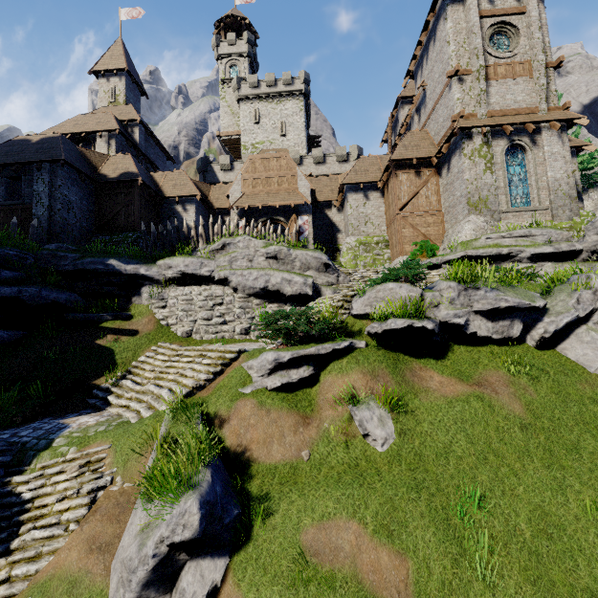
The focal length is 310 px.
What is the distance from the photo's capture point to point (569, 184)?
1715 cm

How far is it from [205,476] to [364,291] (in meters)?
6.52

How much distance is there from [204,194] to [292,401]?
80.8ft

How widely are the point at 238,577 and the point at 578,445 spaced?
7477 millimetres

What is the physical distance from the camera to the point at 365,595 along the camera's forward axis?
4965 millimetres

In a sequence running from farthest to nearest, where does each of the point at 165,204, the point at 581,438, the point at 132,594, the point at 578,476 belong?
the point at 165,204 → the point at 581,438 → the point at 578,476 → the point at 132,594

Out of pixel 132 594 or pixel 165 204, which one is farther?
pixel 165 204

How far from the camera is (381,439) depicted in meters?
7.00

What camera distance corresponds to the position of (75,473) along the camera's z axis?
7.13 meters

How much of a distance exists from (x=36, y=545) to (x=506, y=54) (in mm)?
28355

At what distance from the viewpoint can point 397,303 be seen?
881 cm

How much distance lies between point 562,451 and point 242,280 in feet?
40.8

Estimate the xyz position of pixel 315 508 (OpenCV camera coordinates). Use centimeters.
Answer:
(31, 406, 597)

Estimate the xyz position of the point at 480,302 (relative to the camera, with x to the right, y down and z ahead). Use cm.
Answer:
(538, 11, 907)

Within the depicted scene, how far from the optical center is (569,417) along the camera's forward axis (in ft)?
24.0

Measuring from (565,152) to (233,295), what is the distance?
20.2 meters

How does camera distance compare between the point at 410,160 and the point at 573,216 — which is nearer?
the point at 573,216

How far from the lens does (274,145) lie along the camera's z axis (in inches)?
1794

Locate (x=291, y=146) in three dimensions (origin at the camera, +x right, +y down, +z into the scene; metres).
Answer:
(-1.17, -22.67, 45.41)

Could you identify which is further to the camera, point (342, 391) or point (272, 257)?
point (272, 257)

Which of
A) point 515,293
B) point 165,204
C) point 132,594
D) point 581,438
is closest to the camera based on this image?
point 132,594

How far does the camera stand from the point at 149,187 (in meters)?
22.2

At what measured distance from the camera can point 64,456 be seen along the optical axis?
760cm
